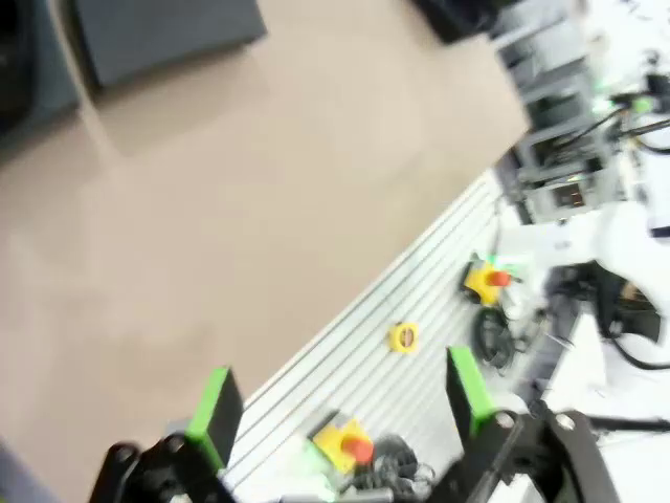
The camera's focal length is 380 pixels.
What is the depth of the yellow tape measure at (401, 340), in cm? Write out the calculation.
Physical span ≈ 5.8 cm
Edge pixels: (401, 352), (403, 322)
Span in the image = √((403 − 401)² + (352 − 322)²) = 30 px
Depth = focal length × physical span ÷ span in the image = 380 × 5.8 ÷ 30 = 73.5 cm
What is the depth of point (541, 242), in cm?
82.2
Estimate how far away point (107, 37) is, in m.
0.285
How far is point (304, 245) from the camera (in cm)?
48.0
